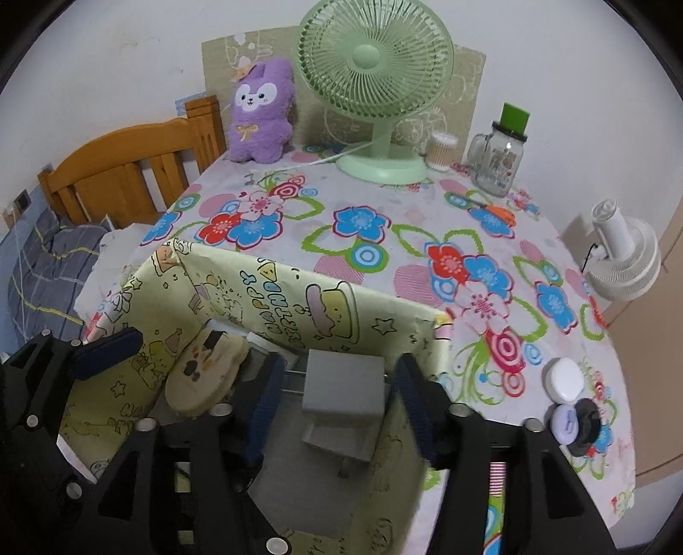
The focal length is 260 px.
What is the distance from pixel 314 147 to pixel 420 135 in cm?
23.6

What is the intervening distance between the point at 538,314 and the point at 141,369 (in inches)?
15.88

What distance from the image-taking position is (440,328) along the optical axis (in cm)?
12.7

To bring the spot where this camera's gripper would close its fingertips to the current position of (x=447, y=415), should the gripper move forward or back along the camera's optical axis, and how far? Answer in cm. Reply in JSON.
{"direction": "back", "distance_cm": 5.8}

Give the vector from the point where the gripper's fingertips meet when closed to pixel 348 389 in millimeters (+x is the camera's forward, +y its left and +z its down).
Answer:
(11, -4, 18)

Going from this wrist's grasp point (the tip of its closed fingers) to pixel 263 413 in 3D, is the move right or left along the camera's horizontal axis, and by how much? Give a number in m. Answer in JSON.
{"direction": "left", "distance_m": 0.028}

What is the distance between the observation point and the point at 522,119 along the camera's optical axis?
0.301 metres

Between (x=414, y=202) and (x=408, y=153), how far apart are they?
0.522 feet

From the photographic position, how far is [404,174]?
0.413 meters

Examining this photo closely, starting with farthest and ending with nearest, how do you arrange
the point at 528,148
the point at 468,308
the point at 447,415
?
the point at 528,148 → the point at 468,308 → the point at 447,415

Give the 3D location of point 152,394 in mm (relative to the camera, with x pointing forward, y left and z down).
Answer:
(160, 150, 82)

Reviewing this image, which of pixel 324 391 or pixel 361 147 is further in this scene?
pixel 361 147

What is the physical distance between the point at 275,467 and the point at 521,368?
23.9 cm

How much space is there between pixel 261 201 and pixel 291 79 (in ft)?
0.913

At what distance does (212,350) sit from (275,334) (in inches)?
2.03

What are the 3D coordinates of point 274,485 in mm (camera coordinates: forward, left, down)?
(143, 45, 135)

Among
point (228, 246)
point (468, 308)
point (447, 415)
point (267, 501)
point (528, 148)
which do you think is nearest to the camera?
point (447, 415)

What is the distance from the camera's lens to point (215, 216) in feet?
1.121

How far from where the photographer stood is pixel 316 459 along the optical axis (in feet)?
0.517

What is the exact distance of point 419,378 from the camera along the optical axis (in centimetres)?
9.3

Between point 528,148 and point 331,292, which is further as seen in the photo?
point 528,148

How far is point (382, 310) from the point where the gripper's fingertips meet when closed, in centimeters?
3.6

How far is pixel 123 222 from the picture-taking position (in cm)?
65.5

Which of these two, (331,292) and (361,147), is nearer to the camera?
(331,292)

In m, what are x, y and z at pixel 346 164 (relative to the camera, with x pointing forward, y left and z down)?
(0.430, -0.013, -0.227)

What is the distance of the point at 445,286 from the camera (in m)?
0.272

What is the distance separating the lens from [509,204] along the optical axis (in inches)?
16.32
